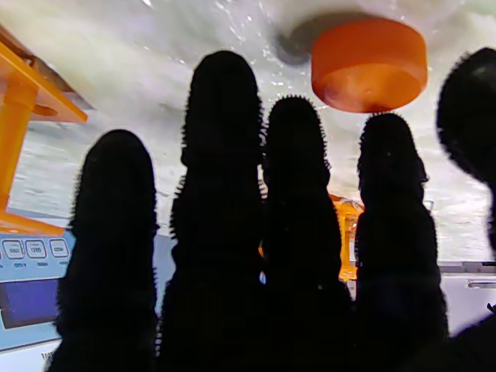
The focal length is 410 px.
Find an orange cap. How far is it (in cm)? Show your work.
Position in the image: (370, 64)
Edge pixels: (311, 67), (427, 63)
Size in the image = sqrt((427 - 311)^2 + (67 - 63)^2) = 116 px
Actual size ≈ 3.2 cm
Depth = focal length * actual size / size in the image = 410 * 3.2 / 116 = 11.3 cm
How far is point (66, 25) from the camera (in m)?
0.119
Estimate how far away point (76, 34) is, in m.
0.122
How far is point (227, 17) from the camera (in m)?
0.112
